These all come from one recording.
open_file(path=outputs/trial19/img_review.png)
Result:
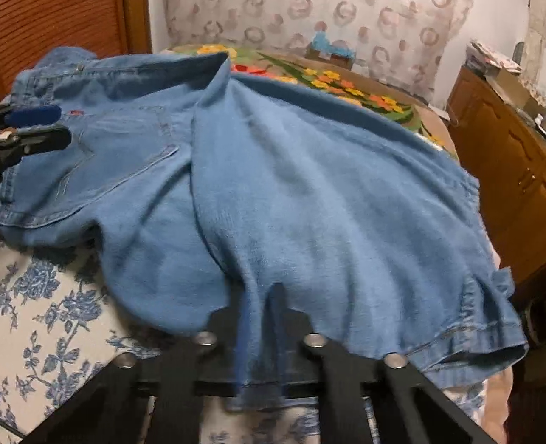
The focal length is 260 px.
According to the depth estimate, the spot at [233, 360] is 7.0 cm from the camera.
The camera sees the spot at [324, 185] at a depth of 17.0 cm.
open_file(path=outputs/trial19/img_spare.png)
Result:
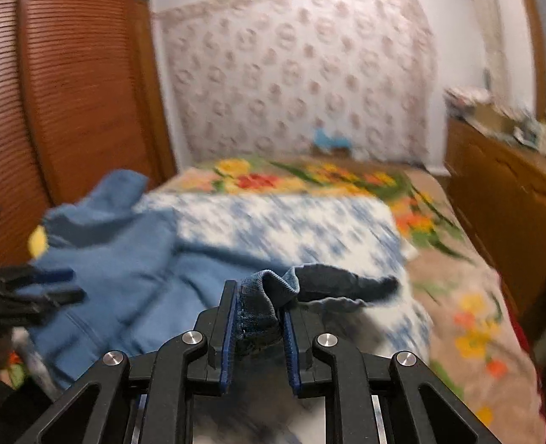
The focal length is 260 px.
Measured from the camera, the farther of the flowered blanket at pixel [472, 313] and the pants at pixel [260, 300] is the flowered blanket.
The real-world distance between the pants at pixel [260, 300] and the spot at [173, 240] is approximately 27.4 cm.
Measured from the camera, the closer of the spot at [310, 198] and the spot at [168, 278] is the spot at [168, 278].
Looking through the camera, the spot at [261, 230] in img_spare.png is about 42.4 cm away.
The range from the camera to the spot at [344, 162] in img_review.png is 19.0 cm.
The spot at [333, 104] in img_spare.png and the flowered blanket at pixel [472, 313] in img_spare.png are 182.7 cm apart.
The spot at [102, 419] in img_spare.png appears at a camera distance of 3.9 cm.
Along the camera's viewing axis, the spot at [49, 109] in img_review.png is 16.3 cm out.
